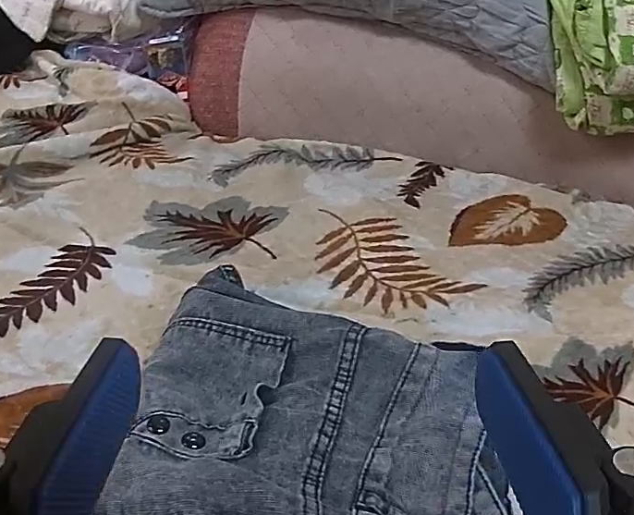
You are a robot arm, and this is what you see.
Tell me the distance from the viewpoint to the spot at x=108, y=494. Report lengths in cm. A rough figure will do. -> 28cm
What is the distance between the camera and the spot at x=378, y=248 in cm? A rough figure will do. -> 58cm
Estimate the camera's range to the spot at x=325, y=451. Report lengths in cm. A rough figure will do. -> 33cm
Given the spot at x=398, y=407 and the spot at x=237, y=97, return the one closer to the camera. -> The spot at x=398, y=407
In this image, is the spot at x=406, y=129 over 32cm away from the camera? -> Yes
